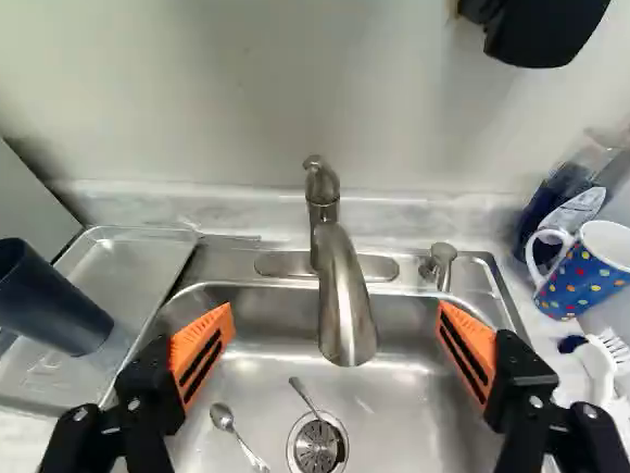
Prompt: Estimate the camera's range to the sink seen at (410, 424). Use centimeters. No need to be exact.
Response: 47 centimeters

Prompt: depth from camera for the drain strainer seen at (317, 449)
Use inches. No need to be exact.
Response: 18 inches

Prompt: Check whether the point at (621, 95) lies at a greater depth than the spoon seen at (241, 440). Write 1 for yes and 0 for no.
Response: 0

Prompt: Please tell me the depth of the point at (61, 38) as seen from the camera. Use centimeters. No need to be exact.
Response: 36 centimeters

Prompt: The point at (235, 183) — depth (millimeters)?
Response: 502 millimeters

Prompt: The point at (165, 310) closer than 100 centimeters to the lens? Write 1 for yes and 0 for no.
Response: 1

